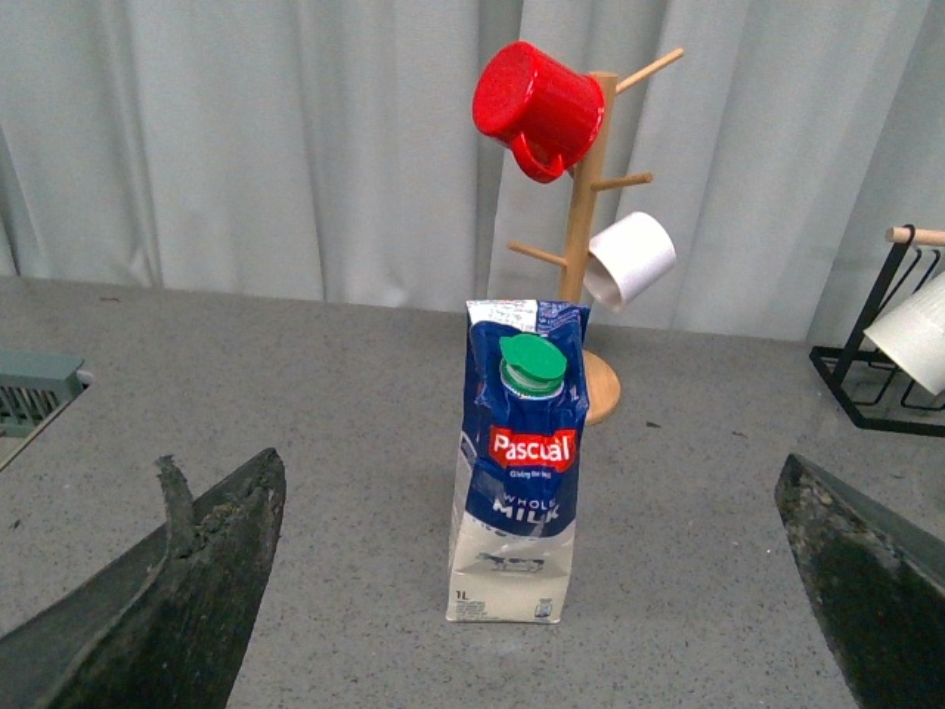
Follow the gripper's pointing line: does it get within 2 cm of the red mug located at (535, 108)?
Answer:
No
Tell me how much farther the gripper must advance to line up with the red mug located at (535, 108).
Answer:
34.7 cm
